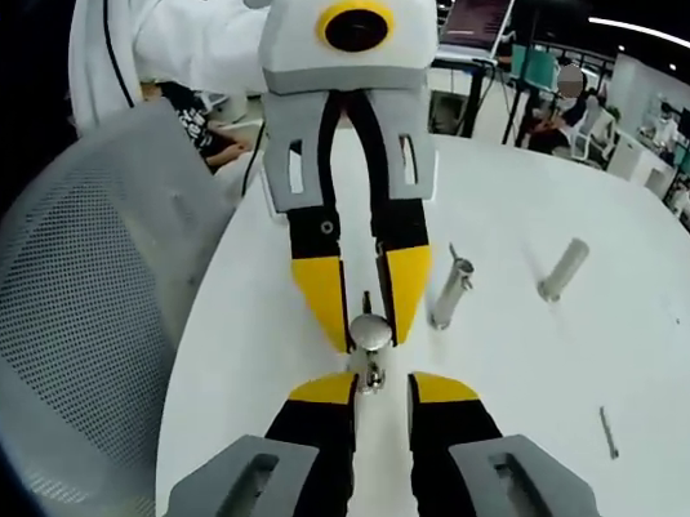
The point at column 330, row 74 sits 9.8 cm from the camera.
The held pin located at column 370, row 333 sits 11.8 cm from the camera.
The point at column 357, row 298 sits 21.3 cm from the camera.
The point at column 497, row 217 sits 29.2 cm from the camera.
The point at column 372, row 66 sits 9.4 cm from the camera.
